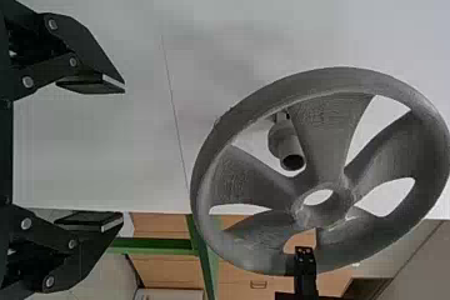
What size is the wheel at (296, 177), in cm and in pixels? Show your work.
Actual span ≈ 26.4 cm
Edge pixels: (194, 214), (445, 125)
Apparent span = √((445 − 194)² + (214 − 125)²) = 266 px
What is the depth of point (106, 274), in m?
1.63
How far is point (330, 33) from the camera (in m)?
0.39
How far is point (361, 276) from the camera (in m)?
2.34
